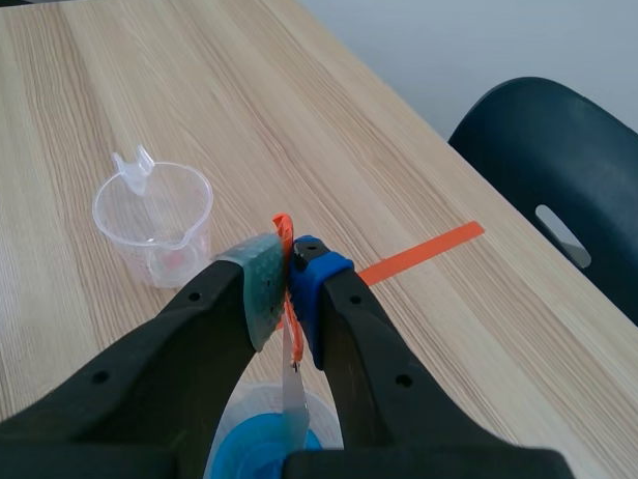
* **the point at column 115, row 313 depth:** 15 inches
* **the point at column 351, row 86 range from camera:** 25 inches
* **camera depth of the point at column 61, row 84:** 22 inches
* **nearer item, the point at column 617, row 367 vs the point at column 434, row 113:** the point at column 617, row 367
* **the point at column 543, row 279 camera range:** 18 inches
